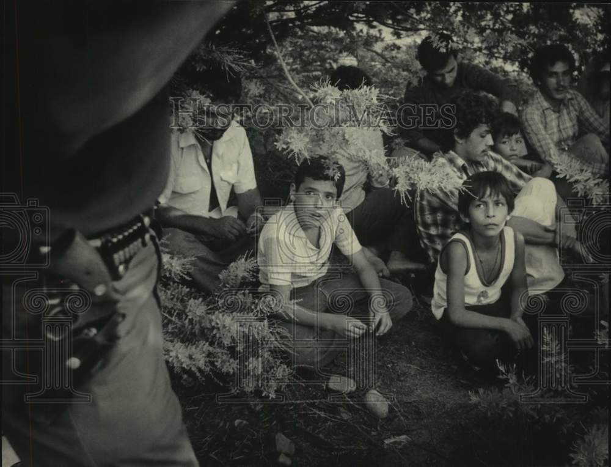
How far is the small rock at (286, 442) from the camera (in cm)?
243.2
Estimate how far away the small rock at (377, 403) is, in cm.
247.1
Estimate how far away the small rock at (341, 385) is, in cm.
246.5
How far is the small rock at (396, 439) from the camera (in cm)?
246.5
